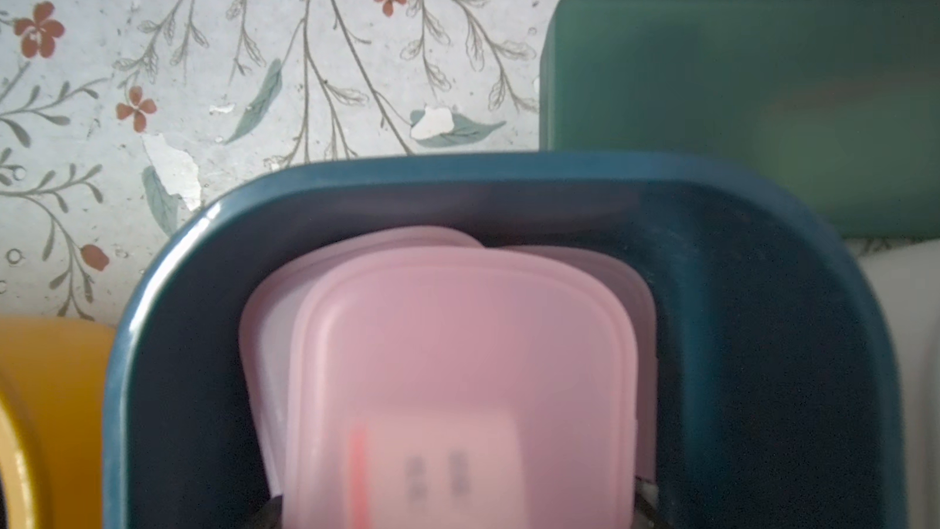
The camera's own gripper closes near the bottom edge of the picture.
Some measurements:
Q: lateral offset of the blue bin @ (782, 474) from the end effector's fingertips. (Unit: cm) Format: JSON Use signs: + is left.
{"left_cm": -8.5}

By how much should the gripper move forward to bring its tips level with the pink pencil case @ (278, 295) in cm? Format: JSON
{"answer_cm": 2.8}

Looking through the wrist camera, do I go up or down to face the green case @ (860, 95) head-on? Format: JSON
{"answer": "up"}

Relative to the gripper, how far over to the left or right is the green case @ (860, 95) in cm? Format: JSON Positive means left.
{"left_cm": -13.6}

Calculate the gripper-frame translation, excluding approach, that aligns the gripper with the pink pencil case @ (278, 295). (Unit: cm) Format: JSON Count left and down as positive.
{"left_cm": 4.7, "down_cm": -4.2}

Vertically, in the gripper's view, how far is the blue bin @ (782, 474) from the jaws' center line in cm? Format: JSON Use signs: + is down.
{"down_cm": -0.3}

